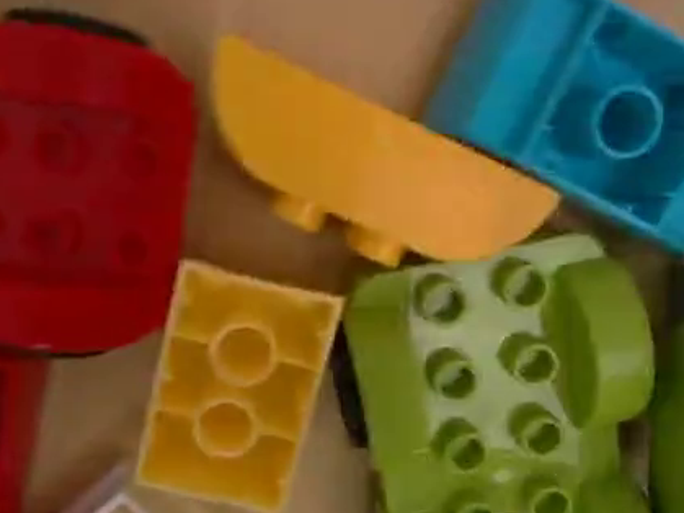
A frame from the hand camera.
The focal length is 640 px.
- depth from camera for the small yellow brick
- about 5.0 in
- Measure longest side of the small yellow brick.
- about 1.9 in
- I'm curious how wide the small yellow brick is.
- about 1.3 in
